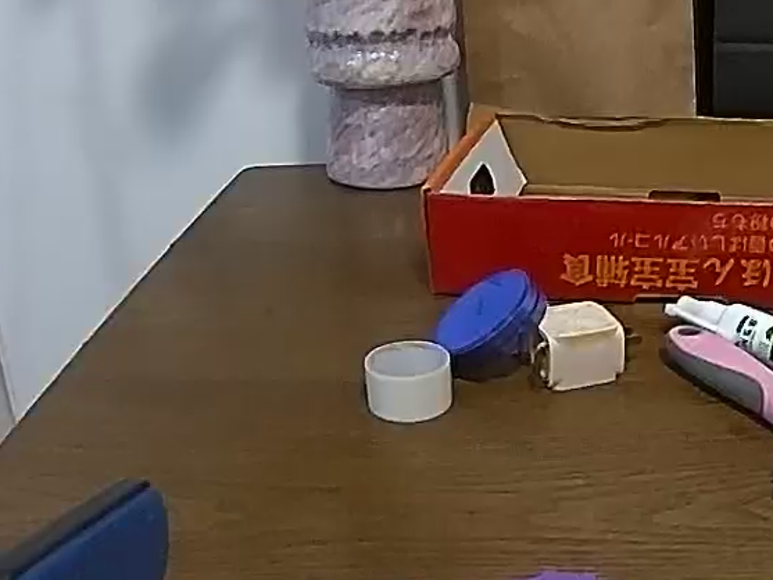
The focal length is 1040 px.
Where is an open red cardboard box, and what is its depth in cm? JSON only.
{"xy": [677, 243], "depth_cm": 61.8}
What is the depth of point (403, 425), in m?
0.508
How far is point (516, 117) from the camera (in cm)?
84.0
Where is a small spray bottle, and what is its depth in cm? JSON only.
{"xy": [745, 333], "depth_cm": 54.6}
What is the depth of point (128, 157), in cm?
100.4
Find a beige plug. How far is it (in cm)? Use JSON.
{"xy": [580, 348], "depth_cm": 53.2}
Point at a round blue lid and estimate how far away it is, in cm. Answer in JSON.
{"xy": [490, 322], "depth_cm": 53.6}
